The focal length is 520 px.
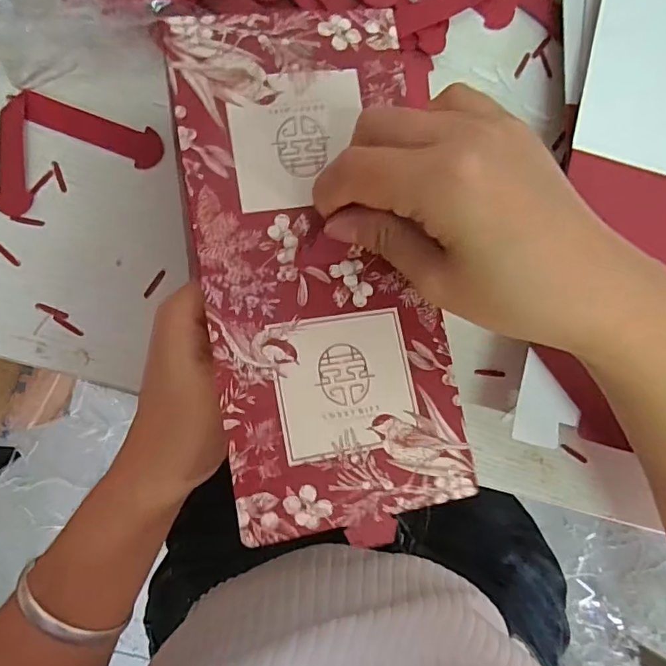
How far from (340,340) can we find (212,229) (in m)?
0.069

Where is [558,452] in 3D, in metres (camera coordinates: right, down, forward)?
(0.125, 0.067, 0.297)

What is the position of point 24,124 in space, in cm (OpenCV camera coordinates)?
(-16.2, -10.9, 26.9)

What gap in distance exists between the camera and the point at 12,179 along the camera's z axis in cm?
26.8

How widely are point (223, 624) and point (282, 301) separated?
217mm

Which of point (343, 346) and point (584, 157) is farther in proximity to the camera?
point (584, 157)

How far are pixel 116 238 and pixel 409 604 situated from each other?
0.851 feet

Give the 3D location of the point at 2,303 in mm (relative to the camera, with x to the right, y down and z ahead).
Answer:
(-171, -15, 264)

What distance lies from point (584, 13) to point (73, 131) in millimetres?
285

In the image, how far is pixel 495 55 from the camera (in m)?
0.312

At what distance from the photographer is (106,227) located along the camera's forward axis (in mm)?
276

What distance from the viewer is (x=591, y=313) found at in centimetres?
17.6

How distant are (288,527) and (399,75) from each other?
0.640 ft

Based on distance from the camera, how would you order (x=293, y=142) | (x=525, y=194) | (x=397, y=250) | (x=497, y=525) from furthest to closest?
(x=497, y=525) → (x=293, y=142) → (x=397, y=250) → (x=525, y=194)

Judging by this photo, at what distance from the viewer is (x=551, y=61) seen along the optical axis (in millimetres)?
312

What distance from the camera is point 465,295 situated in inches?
7.31

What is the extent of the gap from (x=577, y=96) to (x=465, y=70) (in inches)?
2.46

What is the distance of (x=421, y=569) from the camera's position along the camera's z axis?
343 mm

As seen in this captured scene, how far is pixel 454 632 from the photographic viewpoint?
11.77 inches

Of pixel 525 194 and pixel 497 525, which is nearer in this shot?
pixel 525 194

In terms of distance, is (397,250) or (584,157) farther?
(584,157)

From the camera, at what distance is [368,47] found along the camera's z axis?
0.230 metres

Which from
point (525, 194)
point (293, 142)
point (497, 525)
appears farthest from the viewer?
point (497, 525)
